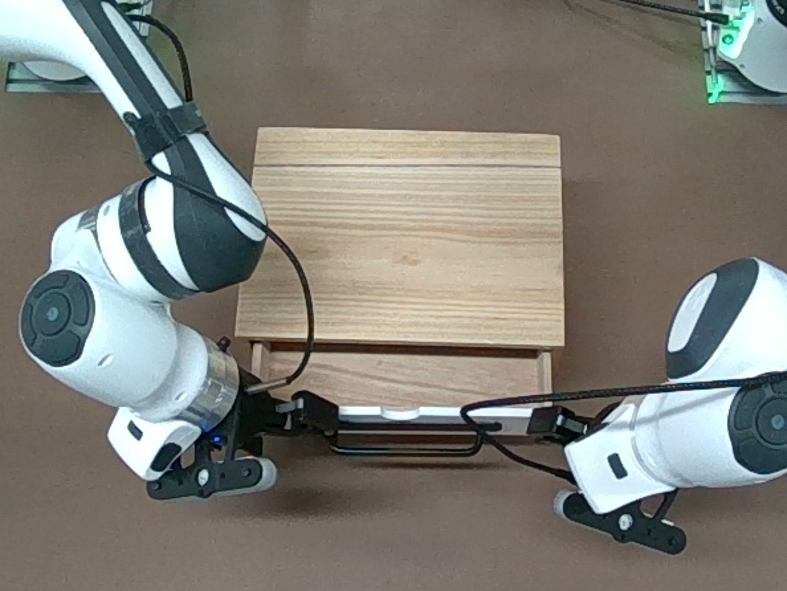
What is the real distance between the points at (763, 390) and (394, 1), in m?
0.969
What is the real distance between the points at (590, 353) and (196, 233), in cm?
62.2
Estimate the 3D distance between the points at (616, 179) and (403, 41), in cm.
37.9
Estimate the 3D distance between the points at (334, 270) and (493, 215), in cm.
18.6
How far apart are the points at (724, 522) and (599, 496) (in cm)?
41.7
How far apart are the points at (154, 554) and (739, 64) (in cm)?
106.9
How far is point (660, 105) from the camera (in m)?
1.251
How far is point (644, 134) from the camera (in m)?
1.237
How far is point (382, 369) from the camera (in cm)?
98.7
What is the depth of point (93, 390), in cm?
65.4
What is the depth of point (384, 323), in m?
0.910
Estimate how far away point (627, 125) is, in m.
1.241
